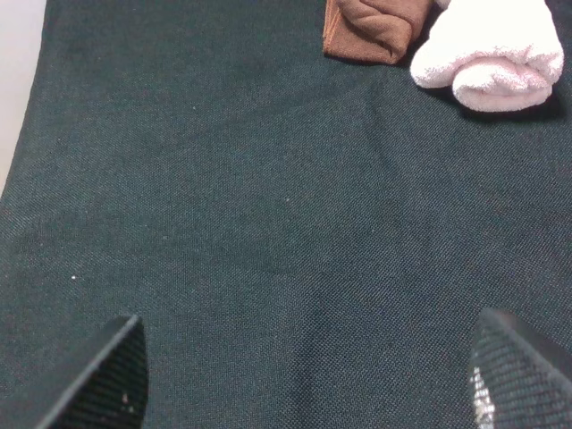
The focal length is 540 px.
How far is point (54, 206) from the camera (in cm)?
43.0
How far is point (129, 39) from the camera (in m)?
0.529
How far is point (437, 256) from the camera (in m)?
0.393
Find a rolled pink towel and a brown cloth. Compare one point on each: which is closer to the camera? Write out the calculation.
Rolled pink towel: pixel (492, 54), depth ≈ 41.7 cm
Brown cloth: pixel (376, 25), depth ≈ 47.2 cm
Depths: 41.7 < 47.2
Closer to the camera: rolled pink towel
